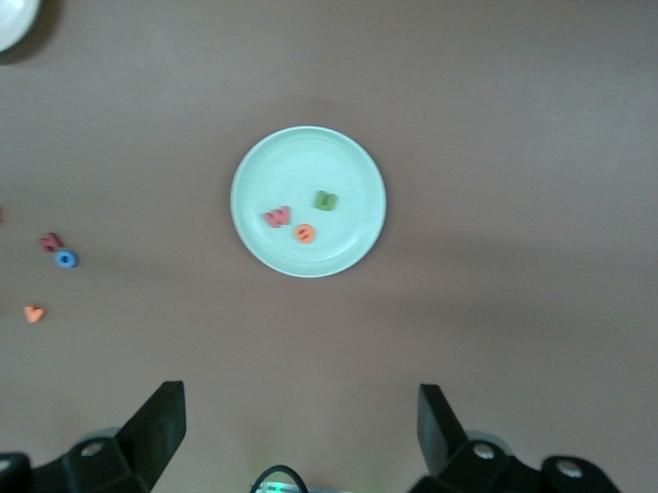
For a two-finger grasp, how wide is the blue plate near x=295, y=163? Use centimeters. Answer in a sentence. In reality, the blue plate near x=295, y=163 is 20.0 cm wide.
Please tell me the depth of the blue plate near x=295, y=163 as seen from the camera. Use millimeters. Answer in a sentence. The distance between the lens and the blue plate near x=295, y=163 is 523 mm.
